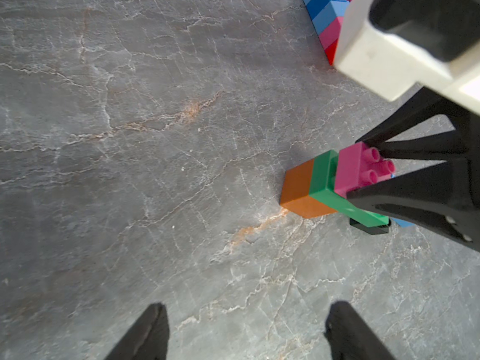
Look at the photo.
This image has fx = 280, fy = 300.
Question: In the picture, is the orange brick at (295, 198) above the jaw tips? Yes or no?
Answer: yes

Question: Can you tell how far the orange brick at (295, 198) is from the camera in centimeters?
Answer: 22.8 cm

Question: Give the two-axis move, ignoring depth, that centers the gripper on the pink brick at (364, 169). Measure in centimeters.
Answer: right: 7.6 cm, up: 0.1 cm

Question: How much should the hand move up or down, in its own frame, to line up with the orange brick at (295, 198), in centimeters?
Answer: down: 4.3 cm

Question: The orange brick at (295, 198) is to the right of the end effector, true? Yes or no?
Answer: yes

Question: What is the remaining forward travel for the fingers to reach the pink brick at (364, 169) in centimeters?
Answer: 9.4 cm

